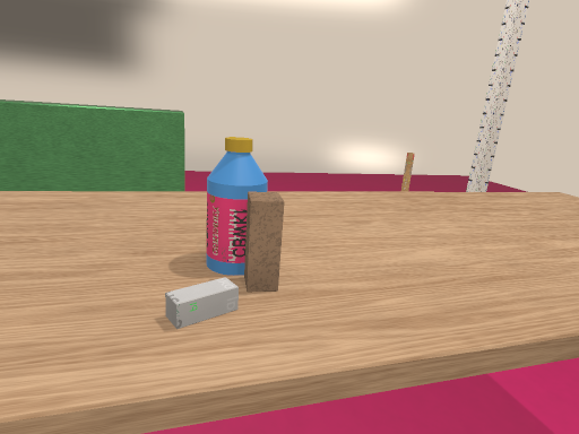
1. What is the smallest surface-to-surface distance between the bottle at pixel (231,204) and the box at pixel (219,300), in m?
0.053
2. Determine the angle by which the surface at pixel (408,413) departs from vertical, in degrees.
90
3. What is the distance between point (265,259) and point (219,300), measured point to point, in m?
0.065
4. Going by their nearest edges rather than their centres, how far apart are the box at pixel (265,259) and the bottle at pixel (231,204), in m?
0.004
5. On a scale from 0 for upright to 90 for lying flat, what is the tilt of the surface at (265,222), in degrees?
0
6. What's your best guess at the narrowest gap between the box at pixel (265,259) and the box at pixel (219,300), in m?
0.026
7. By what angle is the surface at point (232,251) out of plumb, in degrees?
0
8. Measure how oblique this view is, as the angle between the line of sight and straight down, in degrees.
73
